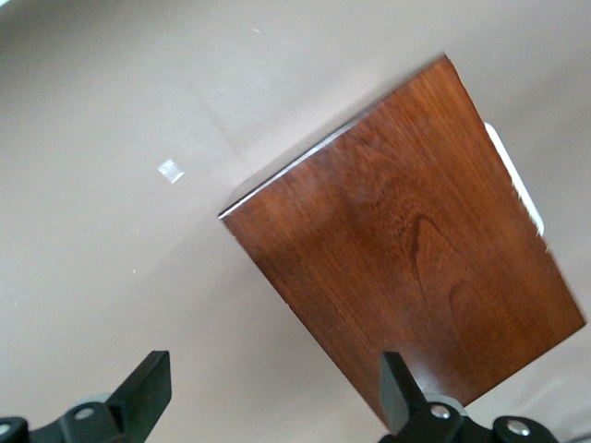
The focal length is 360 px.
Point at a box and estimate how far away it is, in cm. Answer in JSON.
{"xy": [407, 267], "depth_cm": 35.7}
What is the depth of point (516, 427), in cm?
9.4
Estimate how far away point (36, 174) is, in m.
0.50
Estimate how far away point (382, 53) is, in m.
0.51
